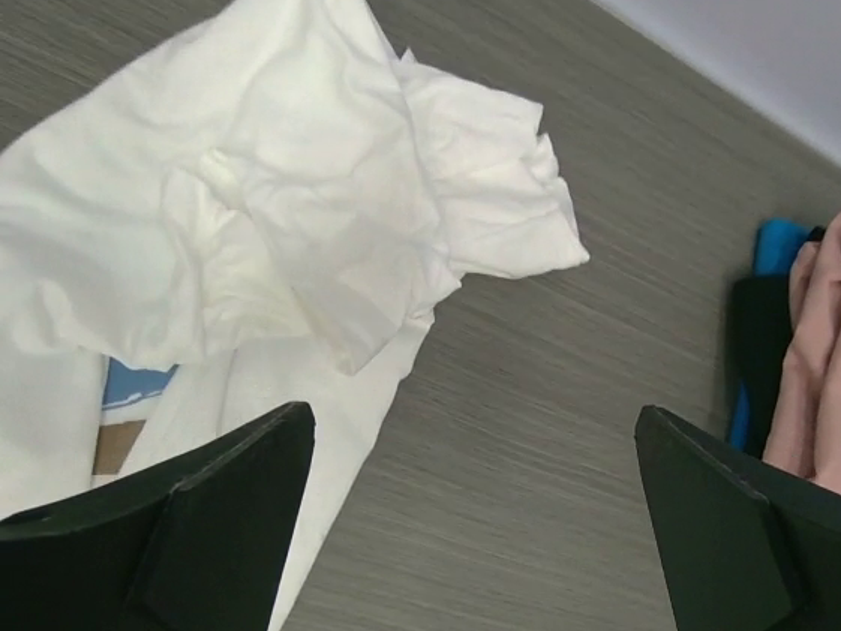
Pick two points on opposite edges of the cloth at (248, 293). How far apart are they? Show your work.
Physical size ≈ 21.3 cm
Edges: (41, 125), (387, 405)
Apparent size = √((387 − 41)² + (405 − 125)²) = 445 px
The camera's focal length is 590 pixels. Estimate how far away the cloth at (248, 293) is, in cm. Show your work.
Depth = focal length × physical size / apparent size = 590 × 21.3 / 445 = 28.2 cm
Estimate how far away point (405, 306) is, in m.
0.30
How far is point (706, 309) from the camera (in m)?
0.41
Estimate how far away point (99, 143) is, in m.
0.28
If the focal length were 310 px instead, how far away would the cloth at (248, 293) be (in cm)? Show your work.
Depth = focal length × physical size / apparent size = 310 × 21.3 / 445 = 14.8 cm
